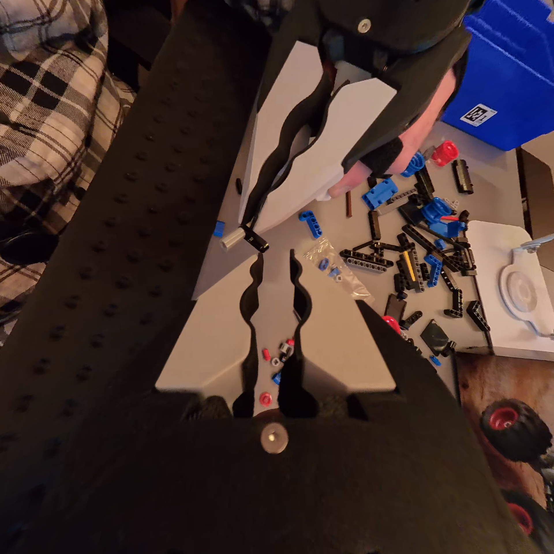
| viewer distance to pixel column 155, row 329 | 0.175m |
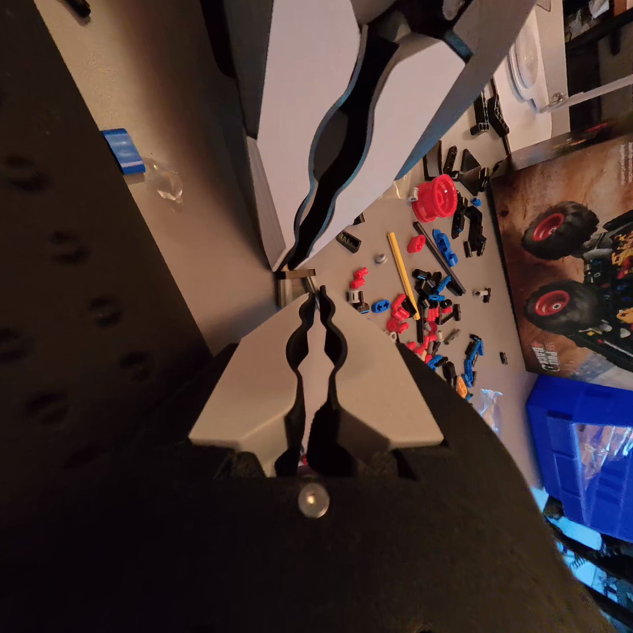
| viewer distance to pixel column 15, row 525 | 0.076m |
